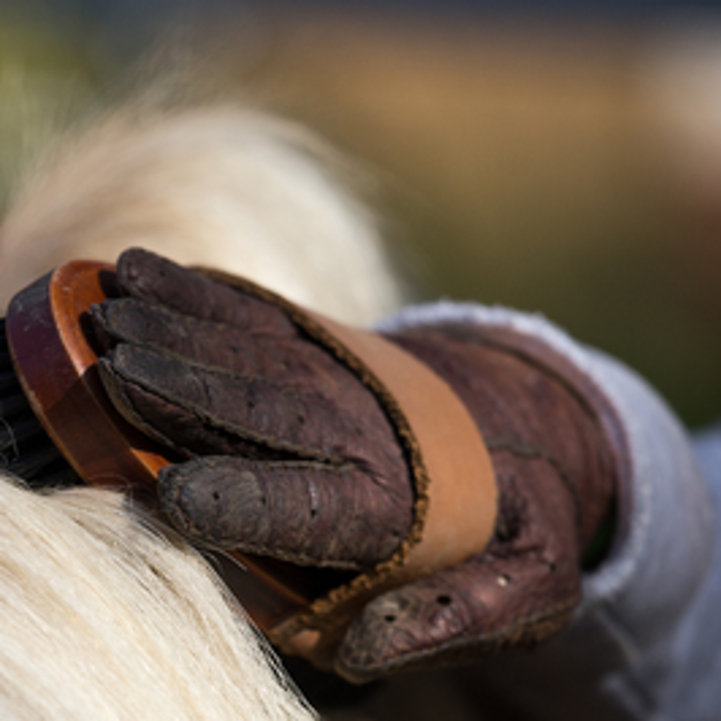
Guess how far the grooming brush is from the lens. Report lengths in centimetres. Reply in plain English.
=> Measured from the camera, the grooming brush is 37 cm away.
So how far is the grooming brush near <104, 451> from the leather glove near <353, 462>, in centimetres? Reply in plain English.
=> The vector from the grooming brush near <104, 451> to the leather glove near <353, 462> has a length of 7 cm.
depth of the tan leather brush strap
Report lengths in centimetres. Reply in plain English.
=> The camera sees the tan leather brush strap at a depth of 39 cm.
At what distance from the camera does the surface at <128, 575> appear, in centimetres? Reply in plain English.
=> In camera coordinates, the surface at <128, 575> has a depth of 37 cm.
What depth would a depth sensor at the camera report for the leather glove near <353, 462>, in centimetres? Reply in plain English.
=> The estimated depth of the leather glove near <353, 462> from the camera is 39 cm.
What depth does the camera see the surface at <58, 594> at, in centimetres? Reply in plain English.
=> Looking through the camera, the surface at <58, 594> is about 35 cm away.
